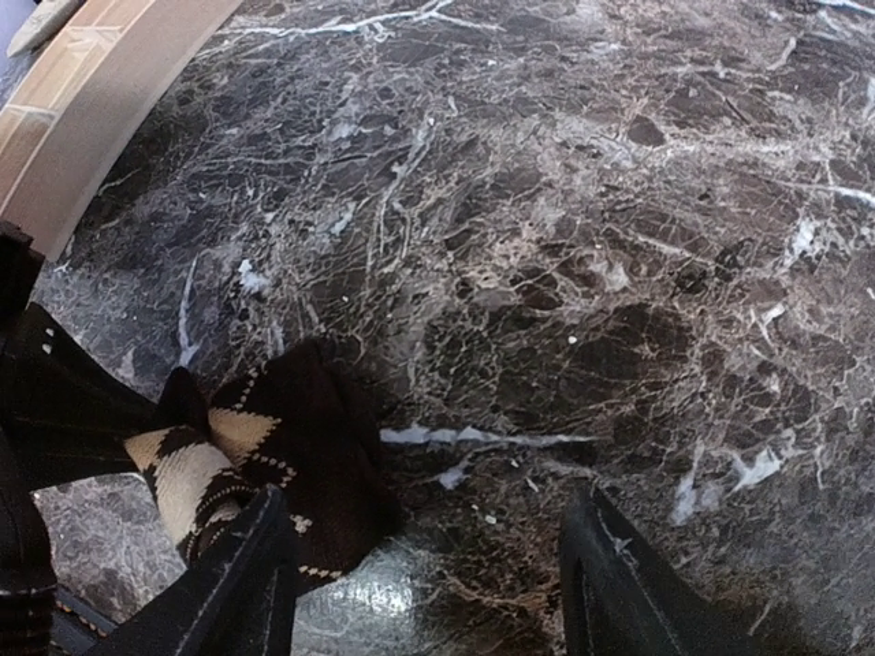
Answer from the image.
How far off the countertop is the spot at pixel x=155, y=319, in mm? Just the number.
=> 0
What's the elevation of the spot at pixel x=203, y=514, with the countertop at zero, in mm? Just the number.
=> 45
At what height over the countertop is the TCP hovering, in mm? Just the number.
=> 69
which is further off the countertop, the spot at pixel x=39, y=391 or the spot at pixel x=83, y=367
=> spot at pixel x=39, y=391
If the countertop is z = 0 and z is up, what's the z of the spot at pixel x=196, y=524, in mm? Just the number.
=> 46
